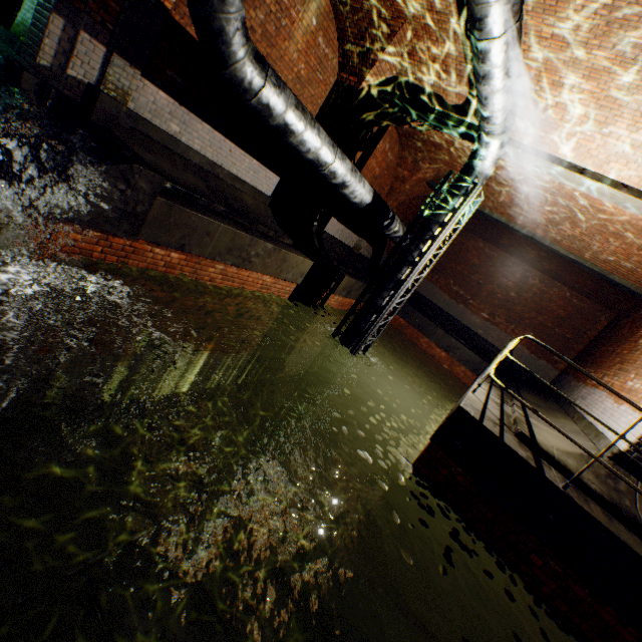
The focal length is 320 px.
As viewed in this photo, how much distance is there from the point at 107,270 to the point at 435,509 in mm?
5957

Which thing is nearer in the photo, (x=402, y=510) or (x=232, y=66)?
(x=232, y=66)

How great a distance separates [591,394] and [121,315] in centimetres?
1118

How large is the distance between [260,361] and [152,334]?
3.94 metres

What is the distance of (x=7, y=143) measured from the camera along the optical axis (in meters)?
3.17

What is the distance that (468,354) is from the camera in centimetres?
1361

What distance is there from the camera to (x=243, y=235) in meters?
6.03

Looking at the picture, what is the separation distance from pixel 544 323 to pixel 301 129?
1416 centimetres

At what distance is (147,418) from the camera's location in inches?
275

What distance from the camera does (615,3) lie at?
3598 mm

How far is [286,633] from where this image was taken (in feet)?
17.0

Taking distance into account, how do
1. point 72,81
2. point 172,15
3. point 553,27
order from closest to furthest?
point 553,27, point 72,81, point 172,15

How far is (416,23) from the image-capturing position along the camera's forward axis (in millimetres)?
5805

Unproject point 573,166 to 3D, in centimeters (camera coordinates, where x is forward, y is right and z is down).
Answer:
(602, 473, -291)

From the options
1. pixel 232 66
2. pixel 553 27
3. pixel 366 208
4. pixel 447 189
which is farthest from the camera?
pixel 366 208

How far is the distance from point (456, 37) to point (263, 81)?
3802 mm

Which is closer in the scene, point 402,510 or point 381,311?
point 402,510

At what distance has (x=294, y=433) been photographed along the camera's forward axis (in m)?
8.42

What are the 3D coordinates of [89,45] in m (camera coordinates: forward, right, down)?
(4.71, -3.39, -4.04)

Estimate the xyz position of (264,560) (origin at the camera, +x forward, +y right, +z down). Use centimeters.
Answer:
(607, -107, 453)

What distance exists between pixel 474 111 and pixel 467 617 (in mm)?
8765

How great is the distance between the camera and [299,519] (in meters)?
7.39

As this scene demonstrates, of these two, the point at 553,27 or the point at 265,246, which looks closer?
the point at 553,27
